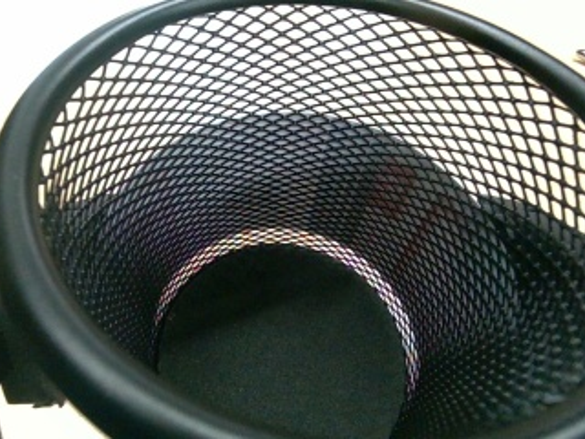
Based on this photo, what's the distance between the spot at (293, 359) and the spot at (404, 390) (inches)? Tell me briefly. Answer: Looks like 1.6 inches.
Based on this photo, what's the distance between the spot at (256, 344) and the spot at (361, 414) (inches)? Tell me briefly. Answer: Looks like 1.7 inches.
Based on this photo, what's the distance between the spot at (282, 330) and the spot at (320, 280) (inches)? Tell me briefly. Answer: Looks like 1.1 inches.
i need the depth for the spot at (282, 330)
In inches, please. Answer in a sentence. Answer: It's roughly 6.2 inches from the lens.
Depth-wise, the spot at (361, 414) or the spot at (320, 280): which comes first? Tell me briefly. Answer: The spot at (361, 414), it seems.
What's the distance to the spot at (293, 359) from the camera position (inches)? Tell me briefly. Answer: Around 5.8 inches.
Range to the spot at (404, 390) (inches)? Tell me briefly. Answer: Estimated at 5.7 inches.
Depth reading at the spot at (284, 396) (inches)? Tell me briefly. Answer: 5.4 inches, roughly.
